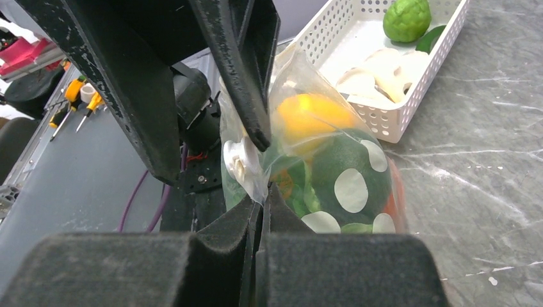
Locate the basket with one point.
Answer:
[419, 89]

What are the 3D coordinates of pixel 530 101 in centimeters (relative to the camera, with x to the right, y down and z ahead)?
(32.0, -6.4, 34.7)

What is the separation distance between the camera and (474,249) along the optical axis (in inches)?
10.81

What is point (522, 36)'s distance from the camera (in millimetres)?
410

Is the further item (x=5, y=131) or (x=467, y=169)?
(x=5, y=131)

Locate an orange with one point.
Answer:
(310, 118)

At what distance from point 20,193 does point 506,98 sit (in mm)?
899

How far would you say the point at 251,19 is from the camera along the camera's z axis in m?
0.135

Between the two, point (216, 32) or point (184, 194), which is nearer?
point (216, 32)

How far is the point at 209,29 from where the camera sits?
0.091 metres

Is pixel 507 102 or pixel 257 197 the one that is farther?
pixel 507 102

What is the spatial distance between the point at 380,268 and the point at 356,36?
570 mm

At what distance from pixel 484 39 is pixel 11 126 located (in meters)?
1.212

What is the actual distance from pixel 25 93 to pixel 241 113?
5.178 feet

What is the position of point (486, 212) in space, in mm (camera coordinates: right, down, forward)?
(223, 63, 291)

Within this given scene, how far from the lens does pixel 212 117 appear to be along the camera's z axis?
506 millimetres

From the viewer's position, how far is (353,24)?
0.550 meters

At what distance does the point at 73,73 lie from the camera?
2.945 ft

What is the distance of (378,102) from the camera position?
31.7 centimetres
